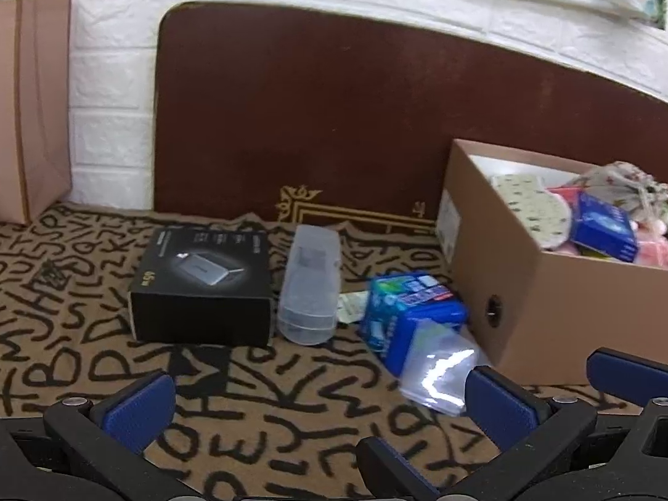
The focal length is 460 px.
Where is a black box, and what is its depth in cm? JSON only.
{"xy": [204, 289], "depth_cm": 30.9}
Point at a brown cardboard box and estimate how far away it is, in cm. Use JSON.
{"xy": [605, 301], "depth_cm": 28.3}
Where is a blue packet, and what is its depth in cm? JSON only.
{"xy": [410, 317], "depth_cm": 29.9}
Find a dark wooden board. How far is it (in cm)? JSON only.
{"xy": [426, 115], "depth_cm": 49.1}
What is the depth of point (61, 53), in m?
0.438
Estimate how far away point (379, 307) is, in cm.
32.4
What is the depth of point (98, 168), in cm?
53.2
